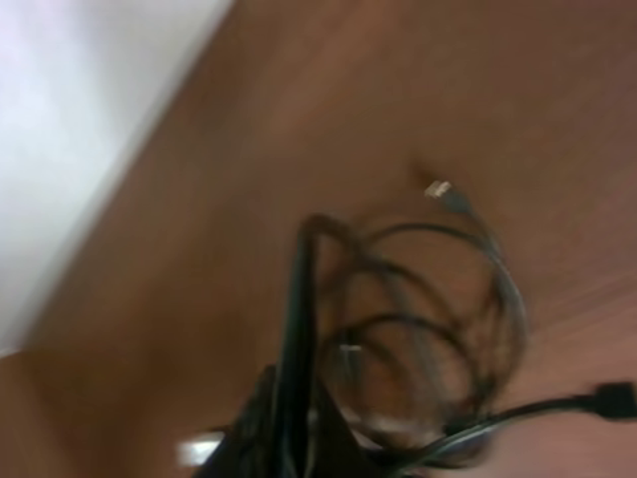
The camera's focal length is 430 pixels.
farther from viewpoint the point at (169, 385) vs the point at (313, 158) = the point at (169, 385)
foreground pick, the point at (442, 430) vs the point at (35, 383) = the point at (442, 430)
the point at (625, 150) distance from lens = 29.0cm
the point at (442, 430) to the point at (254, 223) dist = 28.1cm
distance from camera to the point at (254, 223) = 48.2cm
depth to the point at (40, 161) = 48.2cm
